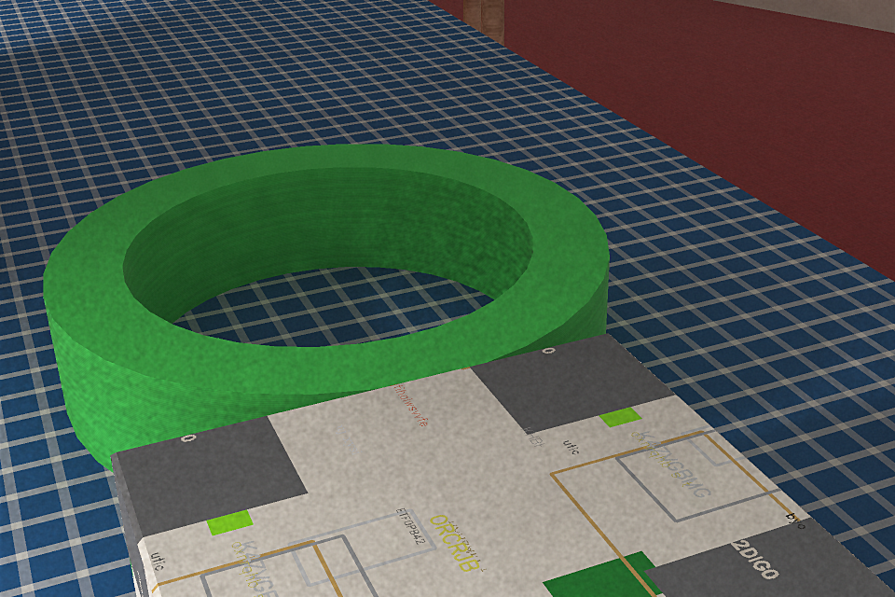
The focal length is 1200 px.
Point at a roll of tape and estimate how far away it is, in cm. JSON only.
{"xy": [301, 229], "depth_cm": 26.4}
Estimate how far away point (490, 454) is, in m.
0.159
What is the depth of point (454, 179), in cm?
25.1
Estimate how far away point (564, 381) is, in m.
0.175
